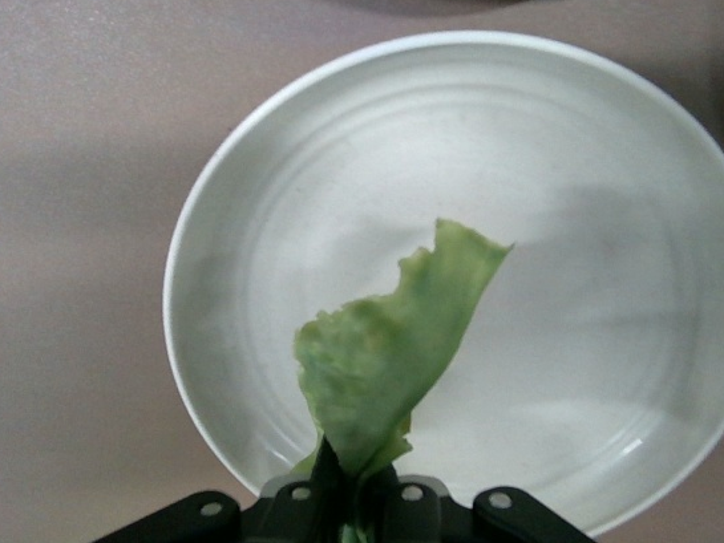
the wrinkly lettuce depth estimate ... 131 millimetres
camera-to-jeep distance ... not in the image
